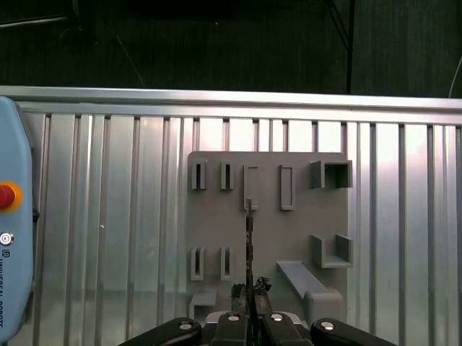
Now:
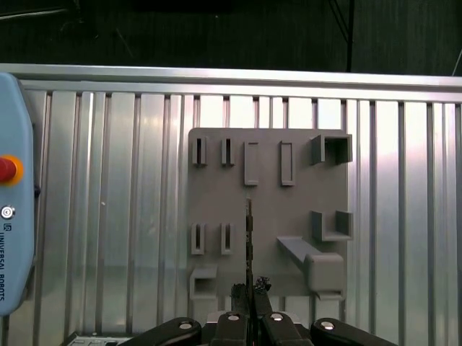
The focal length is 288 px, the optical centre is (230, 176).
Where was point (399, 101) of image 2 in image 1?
[400, 124]
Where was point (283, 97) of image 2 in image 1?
[283, 120]
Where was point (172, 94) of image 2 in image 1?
[171, 117]
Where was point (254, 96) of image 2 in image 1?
[254, 119]
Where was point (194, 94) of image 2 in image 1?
[194, 117]
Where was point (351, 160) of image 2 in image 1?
[351, 185]
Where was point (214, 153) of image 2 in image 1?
[213, 176]
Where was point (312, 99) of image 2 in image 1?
[313, 121]
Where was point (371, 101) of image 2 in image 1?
[371, 123]
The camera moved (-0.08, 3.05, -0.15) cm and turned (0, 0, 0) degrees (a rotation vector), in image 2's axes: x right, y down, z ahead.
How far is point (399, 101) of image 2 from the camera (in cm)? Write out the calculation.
In image 1: (400, 124)
Lens distortion: small
Without the rotation = (400, 124) rotated by (0, 0, 0) degrees = (400, 124)
Shift in y = 124 − 101 = 23 px
Pixels from centre = 124 − 176 = -52 px
Depth = (focal length × move down − pixels from centre × move ahead) ÷ shift = (288 × 3.05 − (-52) × (-0.15)) ÷ 23 = (878.4 − 7.8) ÷ 23 = 870.6 ÷ 23 = 37.9 cm
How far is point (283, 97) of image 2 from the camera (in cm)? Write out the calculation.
In image 1: (283, 120)
Lens distortion: small
Without the rotation = (283, 120) rotated by (0, 0, 0) degrees = (283, 120)
Shift in y = 120 − 97 = 23 px
Pixels from centre = 120 − 176 = -56 px
Depth = (focal length × move down − pixels from centre × move ahead) ÷ shift = (288 × 3.05 − (-56) × (-0.15)) ÷ 23 = (878.4 − 8.4) ÷ 23 = 870 ÷ 23 = 37.8 cm
